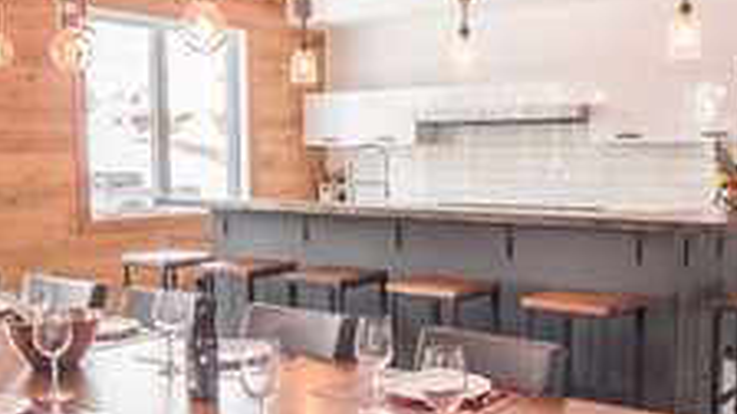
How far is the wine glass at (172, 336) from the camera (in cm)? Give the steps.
Edges: (179, 290), (168, 380)
Physical size ≈ 22.3 cm
Size in pixels = sqrt((179 - 168)^2 + (380 - 290)^2) = 91 px
Focal length ≈ 870 px
Distance = focal length * physical size / size in pixels = 870 * 22.3 / 91 = 213.2 cm
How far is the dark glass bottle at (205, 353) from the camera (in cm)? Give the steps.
Edges: (201, 293), (204, 401)
Physical size ≈ 24.5 cm
Size in pixels = sqrt((204 - 201)^2 + (401 - 293)^2) = 108 px
Distance = focal length * physical size / size in pixels = 870 * 24.5 / 108 = 197.4 cm
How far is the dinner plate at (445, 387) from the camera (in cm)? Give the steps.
Edges: (384, 390), (491, 383)
Physical size ≈ 24.8 cm
Size in pixels = sqrt((491 - 384)^2 + (390 - 383)^2) = 107 px
Distance = focal length * physical size / size in pixels = 870 * 24.8 / 107 = 201.6 cm
